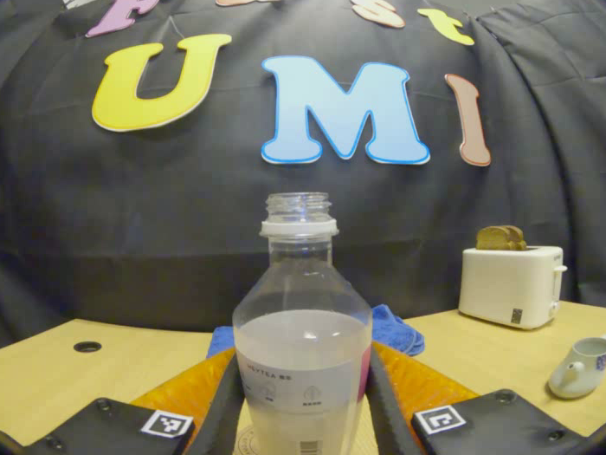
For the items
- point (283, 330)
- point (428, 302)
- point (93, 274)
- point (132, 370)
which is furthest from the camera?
point (428, 302)

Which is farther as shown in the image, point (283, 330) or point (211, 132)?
point (211, 132)

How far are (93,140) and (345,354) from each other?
2.212 feet

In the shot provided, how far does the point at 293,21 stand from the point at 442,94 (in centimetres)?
47.0

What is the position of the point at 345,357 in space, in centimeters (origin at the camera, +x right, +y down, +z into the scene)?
(1.7, 5.7, 9.6)

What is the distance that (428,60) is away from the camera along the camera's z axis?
60.8 centimetres

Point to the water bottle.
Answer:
(302,341)

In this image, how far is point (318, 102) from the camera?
53.9cm

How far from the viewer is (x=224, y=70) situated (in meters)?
0.521

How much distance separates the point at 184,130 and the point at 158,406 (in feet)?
1.830

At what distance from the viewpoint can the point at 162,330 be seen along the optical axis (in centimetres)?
49.3

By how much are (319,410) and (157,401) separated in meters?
0.067

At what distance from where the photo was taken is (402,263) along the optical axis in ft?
1.819

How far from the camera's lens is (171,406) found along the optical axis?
74 mm

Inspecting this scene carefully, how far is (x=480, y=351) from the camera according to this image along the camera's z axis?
1.136ft

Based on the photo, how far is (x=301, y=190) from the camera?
0.526 m

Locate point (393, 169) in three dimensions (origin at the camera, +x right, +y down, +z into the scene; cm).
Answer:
(19.4, -14.0, 55.7)

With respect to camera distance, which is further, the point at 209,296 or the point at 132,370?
the point at 209,296
